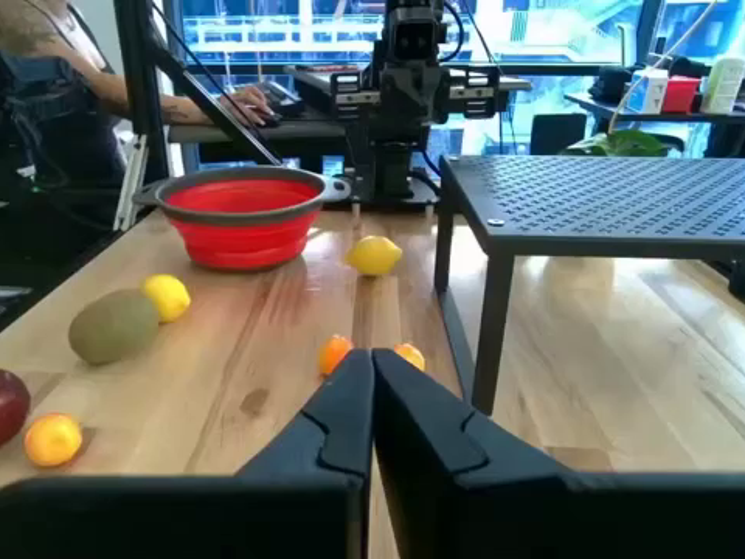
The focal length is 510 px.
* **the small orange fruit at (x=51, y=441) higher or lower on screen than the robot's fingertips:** lower
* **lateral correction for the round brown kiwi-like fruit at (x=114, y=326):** left
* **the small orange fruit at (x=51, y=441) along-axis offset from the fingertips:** 15.4cm
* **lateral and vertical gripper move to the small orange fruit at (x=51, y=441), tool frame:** left by 17.9cm, then down by 14.2cm
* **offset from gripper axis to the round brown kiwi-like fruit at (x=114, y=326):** left by 18.0cm, then down by 11.7cm
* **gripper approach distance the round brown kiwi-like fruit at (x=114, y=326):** 26.1cm
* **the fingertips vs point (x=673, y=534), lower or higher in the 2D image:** higher
